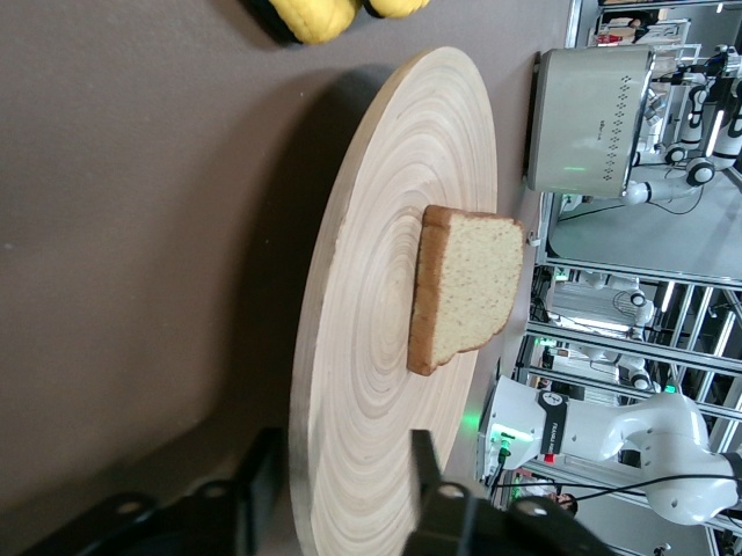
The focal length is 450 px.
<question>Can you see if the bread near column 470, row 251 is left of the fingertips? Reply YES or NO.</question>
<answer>NO.</answer>
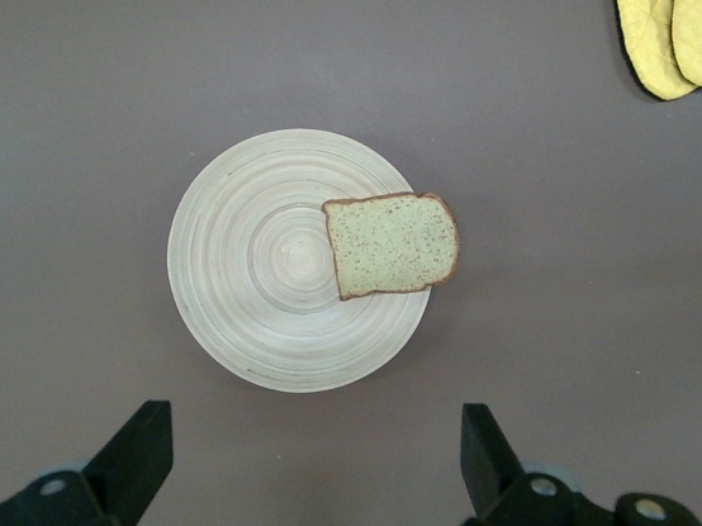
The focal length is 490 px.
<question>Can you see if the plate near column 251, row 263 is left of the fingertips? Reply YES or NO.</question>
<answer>YES.</answer>
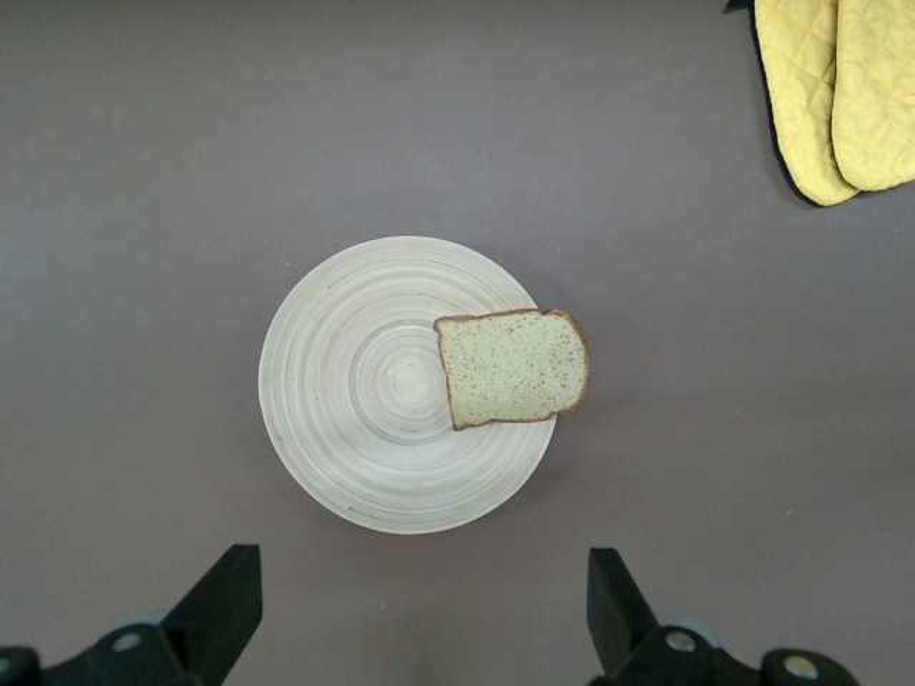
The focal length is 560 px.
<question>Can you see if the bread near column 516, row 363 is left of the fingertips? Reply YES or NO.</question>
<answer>NO.</answer>
